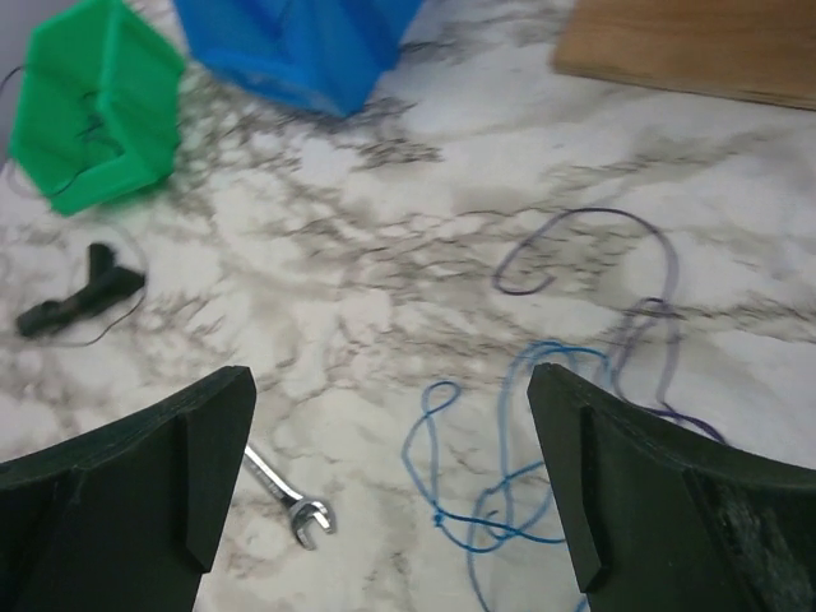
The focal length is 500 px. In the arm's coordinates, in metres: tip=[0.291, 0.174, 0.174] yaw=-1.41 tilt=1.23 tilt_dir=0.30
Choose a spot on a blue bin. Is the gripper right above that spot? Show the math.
Blue bin: pixel (304, 54)
Spot straight below the gripper: (505, 425)
Offset right in the picture ~ -0.097 m
Offset up in the picture ~ 0.235 m
Picture right, in the arm's axes = (cos(yaw), sin(yaw)) = (cos(-1.41), sin(-1.41)) = (0.160, -0.987)
Picture up, in the arm's axes = (-sin(yaw), cos(yaw)) = (0.987, 0.160)
Move = offset right * picture right + offset up * picture up = -0.097 * (0.160, -0.987) + 0.235 * (0.987, 0.160) = (0.216, 0.133) m
Target = tip + move = (0.291, 0.174) + (0.216, 0.133) = (0.507, 0.307) m
Distance to move = sqrt(0.216**2 + 0.133**2) = 0.254 m
Lined up (within 0.02 m)? 0.254 >= 0.02, so no
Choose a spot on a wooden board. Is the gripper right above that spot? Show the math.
Wooden board: pixel (746, 50)
Spot straight below the gripper: (505, 425)
Offset right in the picture ~ 0.158 m
Offset up in the picture ~ 0.197 m
Picture right, in the arm's axes = (cos(yaw), sin(yaw)) = (cos(-1.41), sin(-1.41)) = (0.160, -0.987)
Picture up, in the arm's axes = (-sin(yaw), cos(yaw)) = (0.987, 0.160)
Move = offset right * picture right + offset up * picture up = 0.158 * (0.160, -0.987) + 0.197 * (0.987, 0.160) = (0.220, -0.124) m
Target = tip + move = (0.291, 0.174) + (0.220, -0.124) = (0.511, 0.050) m
Distance to move = sqrt(0.220**2 + (-0.124)**2) = 0.253 m
Lined up (within 0.02 m)? 0.253 >= 0.02, so no
